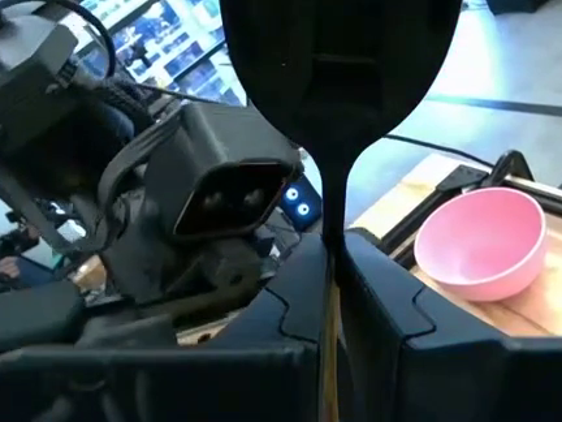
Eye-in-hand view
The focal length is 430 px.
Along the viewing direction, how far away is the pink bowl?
Estimated at 53.3 centimeters.
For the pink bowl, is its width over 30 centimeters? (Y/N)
N
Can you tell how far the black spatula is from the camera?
8.9 centimeters, roughly.
